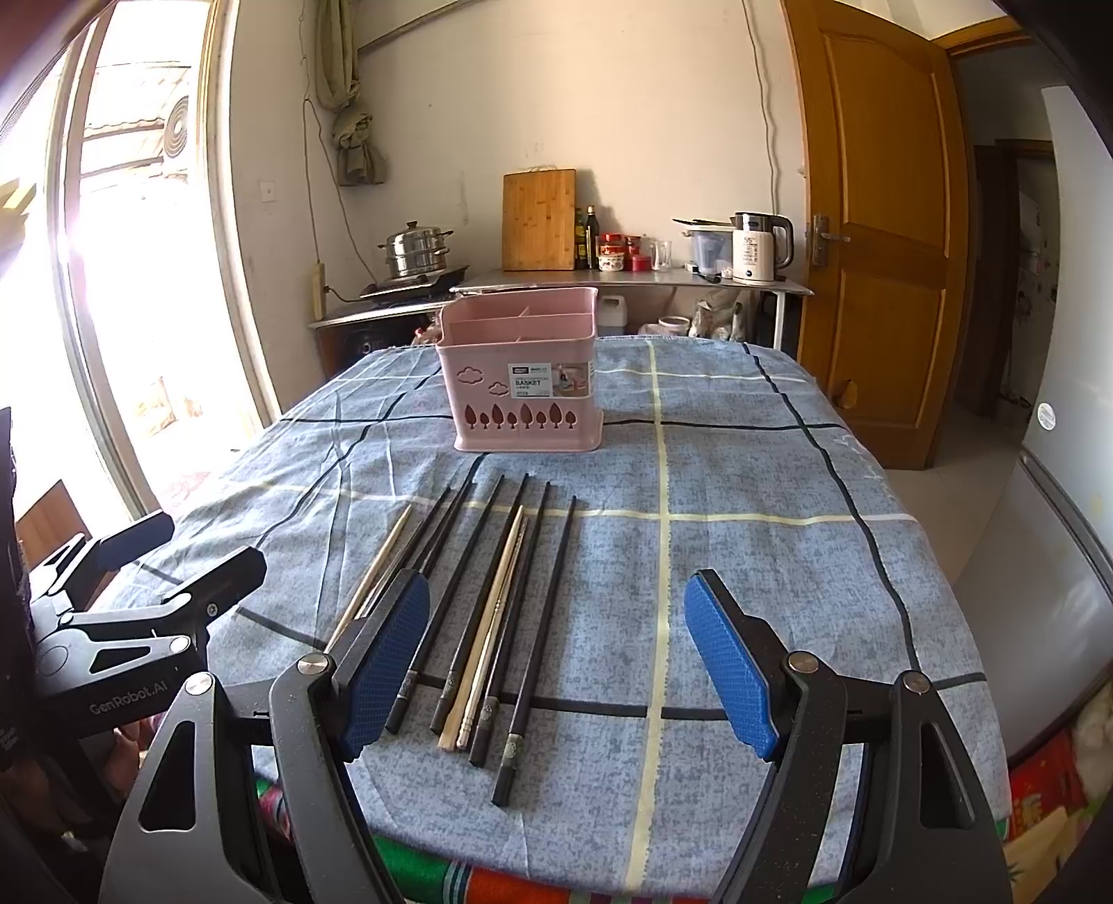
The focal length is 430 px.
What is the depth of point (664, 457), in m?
0.38
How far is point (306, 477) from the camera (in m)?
0.41
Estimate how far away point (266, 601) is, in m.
0.26
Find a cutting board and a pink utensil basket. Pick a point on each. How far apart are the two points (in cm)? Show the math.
Cutting board: at (539, 202), depth ≈ 150.2 cm
Pink utensil basket: at (515, 352), depth ≈ 36.6 cm
Offset across the image ≈ 97.2 cm
Depth offset = 150.2 − 36.6 = 113.6 cm
Total distance = √(offset across the image² + depth offset²) = √(97.2² + 113.6²) = 149.5 cm
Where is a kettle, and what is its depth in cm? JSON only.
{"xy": [755, 243], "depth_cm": 108.9}
